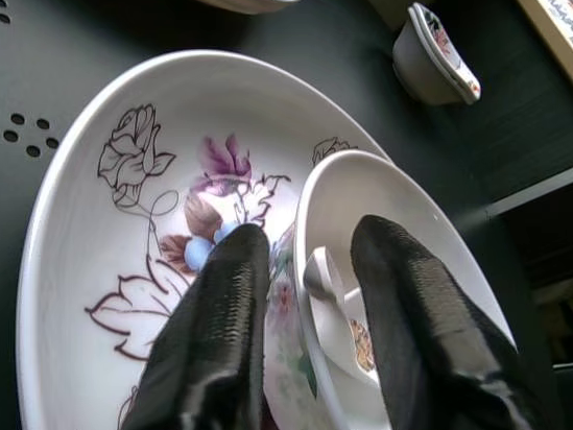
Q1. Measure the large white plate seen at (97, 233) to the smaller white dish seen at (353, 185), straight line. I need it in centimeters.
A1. 9.9cm

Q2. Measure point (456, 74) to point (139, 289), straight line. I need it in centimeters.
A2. 38.8cm

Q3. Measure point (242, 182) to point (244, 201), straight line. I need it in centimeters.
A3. 1.0cm

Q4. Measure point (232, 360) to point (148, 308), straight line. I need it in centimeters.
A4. 7.2cm

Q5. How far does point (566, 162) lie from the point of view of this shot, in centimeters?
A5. 51.7cm

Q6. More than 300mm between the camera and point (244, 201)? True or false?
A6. false

